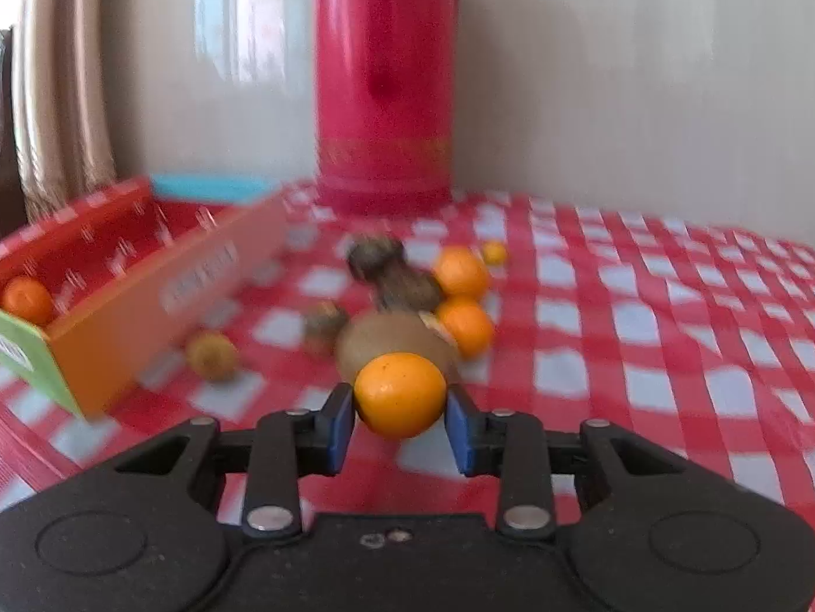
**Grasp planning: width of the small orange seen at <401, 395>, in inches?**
1.1 inches

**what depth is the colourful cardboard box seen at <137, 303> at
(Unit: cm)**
20.6 centimeters

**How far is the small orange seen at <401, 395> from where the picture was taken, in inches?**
4.8 inches

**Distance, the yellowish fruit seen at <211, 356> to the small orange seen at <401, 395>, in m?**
0.130 meters

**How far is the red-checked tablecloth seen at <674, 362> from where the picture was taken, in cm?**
22.8 centimeters

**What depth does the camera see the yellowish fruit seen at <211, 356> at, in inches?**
8.2 inches

